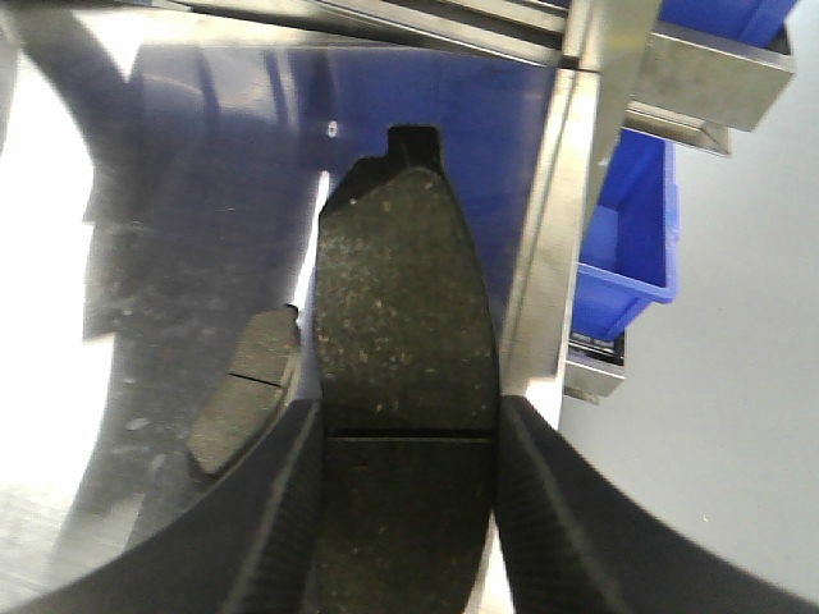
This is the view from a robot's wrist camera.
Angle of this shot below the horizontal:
55°
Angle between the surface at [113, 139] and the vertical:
90°
